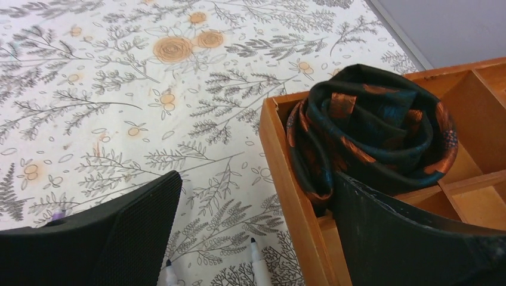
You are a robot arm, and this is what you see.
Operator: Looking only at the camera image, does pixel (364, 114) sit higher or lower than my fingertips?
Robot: Higher.
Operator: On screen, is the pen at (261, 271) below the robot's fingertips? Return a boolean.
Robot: True.
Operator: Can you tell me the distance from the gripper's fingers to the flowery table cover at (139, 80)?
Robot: 16.4 centimeters.
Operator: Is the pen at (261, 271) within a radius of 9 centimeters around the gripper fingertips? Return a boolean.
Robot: True
